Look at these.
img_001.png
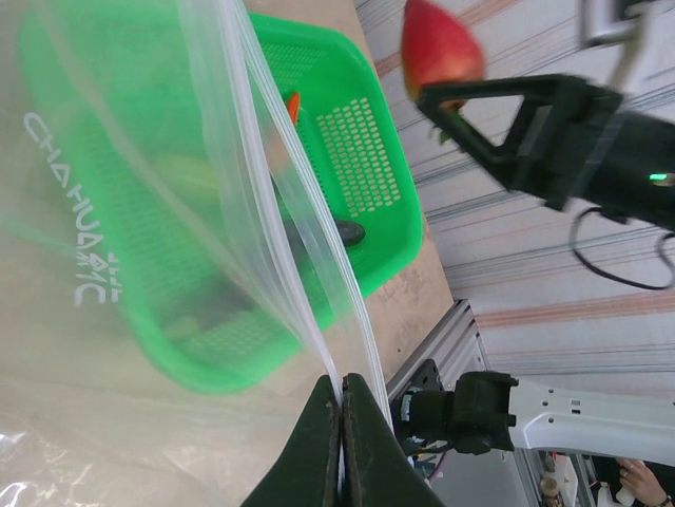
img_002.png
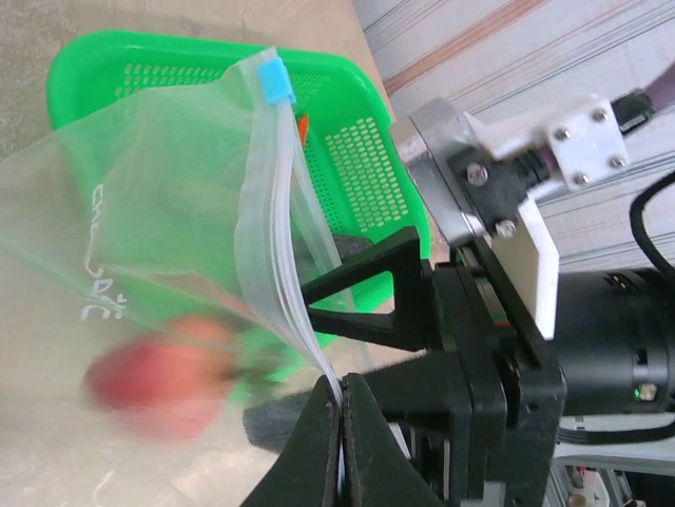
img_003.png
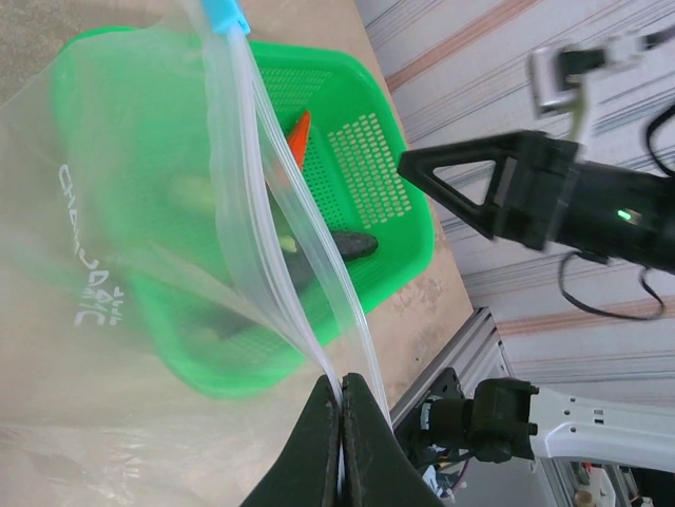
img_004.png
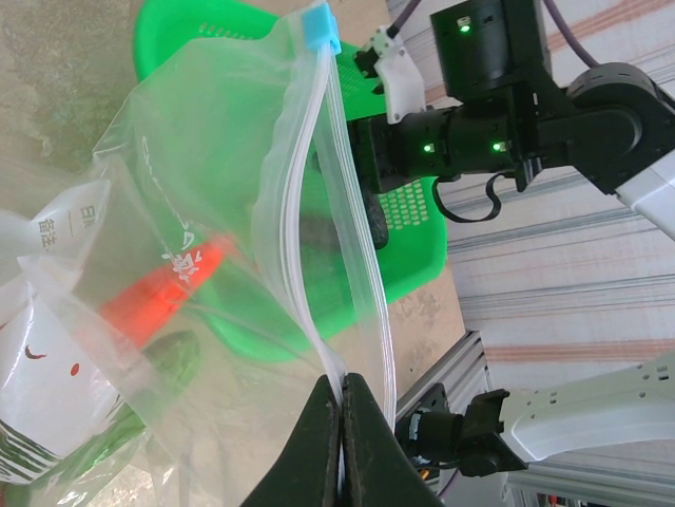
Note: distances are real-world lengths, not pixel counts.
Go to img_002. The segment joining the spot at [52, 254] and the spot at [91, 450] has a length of 14.2 cm.
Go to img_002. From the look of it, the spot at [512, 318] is 13.6 cm from the camera.
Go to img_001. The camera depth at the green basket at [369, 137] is 50.5 cm.
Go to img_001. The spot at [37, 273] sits 27.3 cm from the camera.
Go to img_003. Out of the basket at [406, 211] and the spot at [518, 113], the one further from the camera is the spot at [518, 113].
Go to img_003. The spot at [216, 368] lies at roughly 27.2 cm from the camera.
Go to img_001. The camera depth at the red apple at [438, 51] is 24.1 cm.
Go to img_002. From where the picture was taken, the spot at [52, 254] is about 29.2 cm away.
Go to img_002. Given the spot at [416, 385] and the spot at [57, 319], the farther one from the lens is the spot at [57, 319].
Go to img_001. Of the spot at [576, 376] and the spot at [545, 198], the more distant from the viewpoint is the spot at [576, 376].
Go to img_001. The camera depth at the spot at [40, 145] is 28.8 cm.
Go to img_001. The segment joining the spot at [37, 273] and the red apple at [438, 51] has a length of 29.4 cm.
